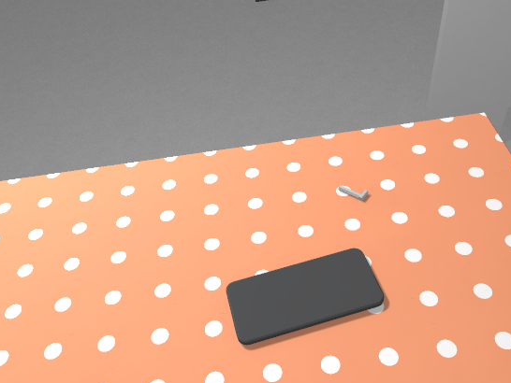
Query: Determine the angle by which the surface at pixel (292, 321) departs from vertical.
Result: 88 deg
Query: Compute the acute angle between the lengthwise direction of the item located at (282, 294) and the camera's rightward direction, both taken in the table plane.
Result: 14 deg
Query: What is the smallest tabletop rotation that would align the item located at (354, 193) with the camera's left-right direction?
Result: 39 deg
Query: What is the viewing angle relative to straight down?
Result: 45 deg
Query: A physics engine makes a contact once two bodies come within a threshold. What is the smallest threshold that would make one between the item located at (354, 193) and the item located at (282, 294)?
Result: 0.075 m
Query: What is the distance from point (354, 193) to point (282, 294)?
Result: 0.161 m
